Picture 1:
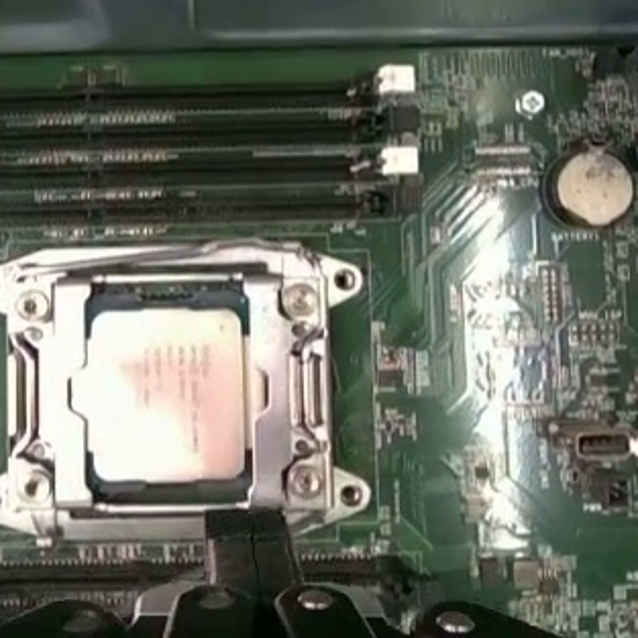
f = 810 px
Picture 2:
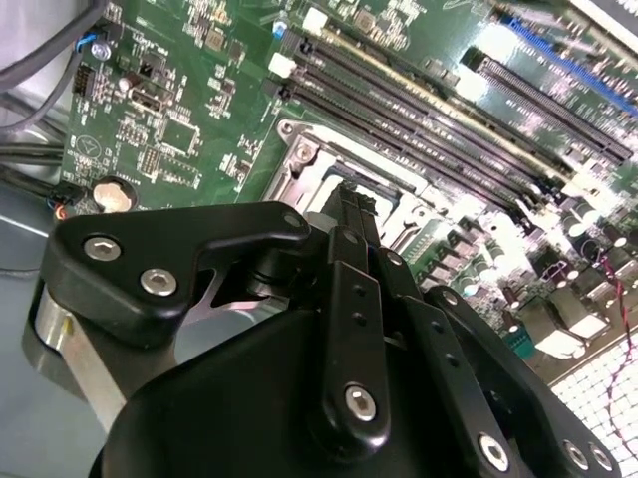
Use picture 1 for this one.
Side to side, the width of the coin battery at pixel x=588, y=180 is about 2.3 cm.
